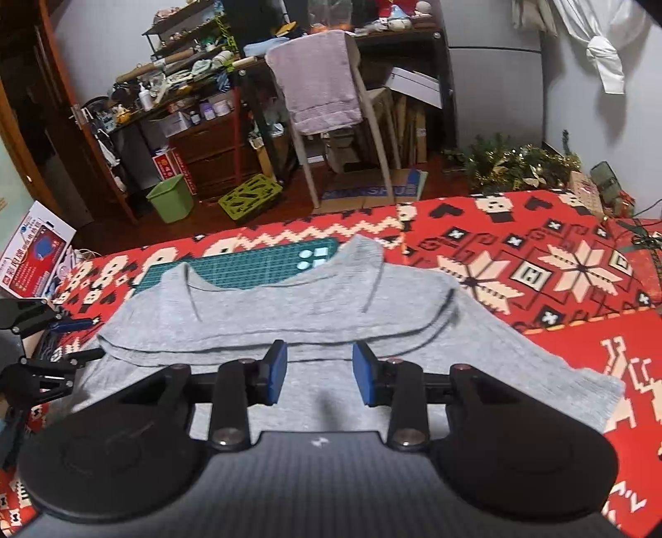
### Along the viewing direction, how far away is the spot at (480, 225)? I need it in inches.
12.5

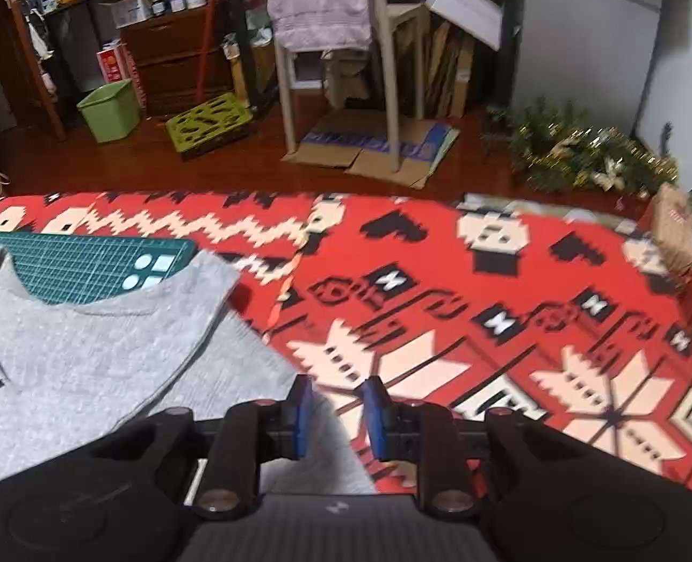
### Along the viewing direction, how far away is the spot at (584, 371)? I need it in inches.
7.1

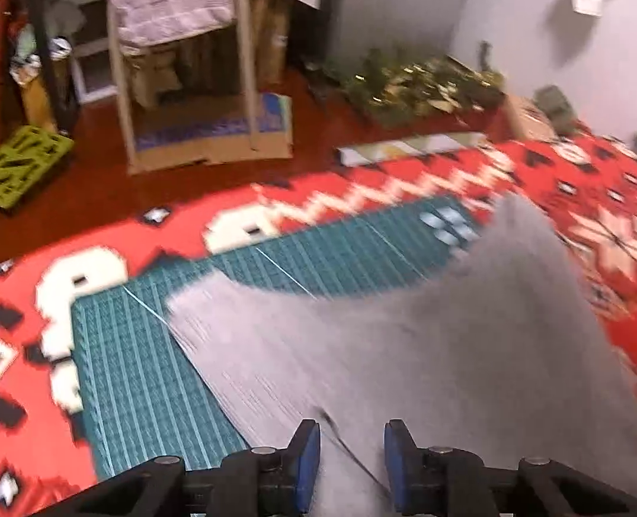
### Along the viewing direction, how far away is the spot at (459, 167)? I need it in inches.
15.3

